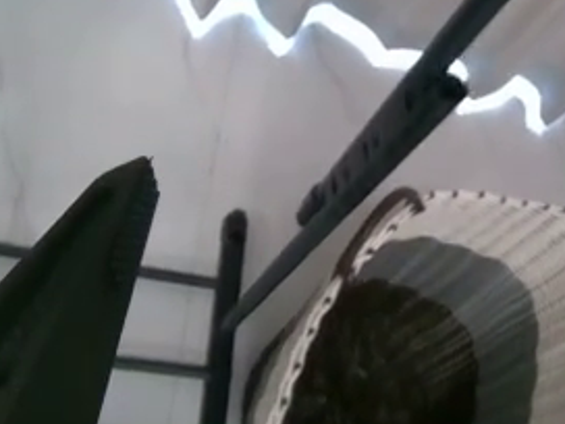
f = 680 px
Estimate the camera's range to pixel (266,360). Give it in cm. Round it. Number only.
97

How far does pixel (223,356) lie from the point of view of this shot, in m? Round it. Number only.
1.05

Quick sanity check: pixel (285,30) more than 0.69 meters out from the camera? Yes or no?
Yes.

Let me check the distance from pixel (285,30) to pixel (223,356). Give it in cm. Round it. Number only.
64

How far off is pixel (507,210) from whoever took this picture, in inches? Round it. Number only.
32

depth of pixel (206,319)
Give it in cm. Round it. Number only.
109

